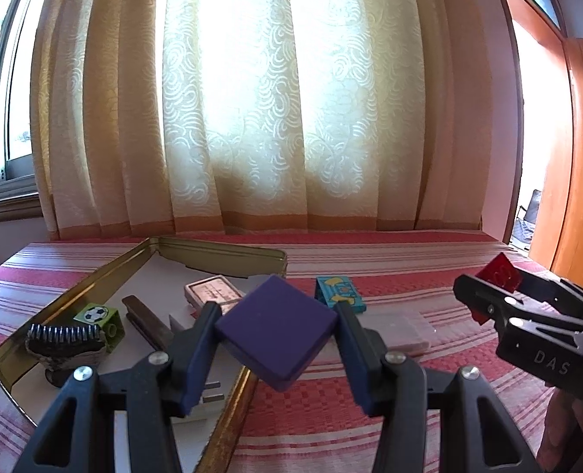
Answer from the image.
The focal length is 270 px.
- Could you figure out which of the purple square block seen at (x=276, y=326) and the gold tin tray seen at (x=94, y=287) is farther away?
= gold tin tray
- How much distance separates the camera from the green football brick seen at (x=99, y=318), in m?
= 0.183
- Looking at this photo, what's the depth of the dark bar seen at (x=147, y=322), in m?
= 0.202
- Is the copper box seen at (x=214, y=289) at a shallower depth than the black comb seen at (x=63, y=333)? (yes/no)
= no
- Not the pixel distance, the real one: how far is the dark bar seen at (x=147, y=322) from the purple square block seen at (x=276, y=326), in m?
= 0.163
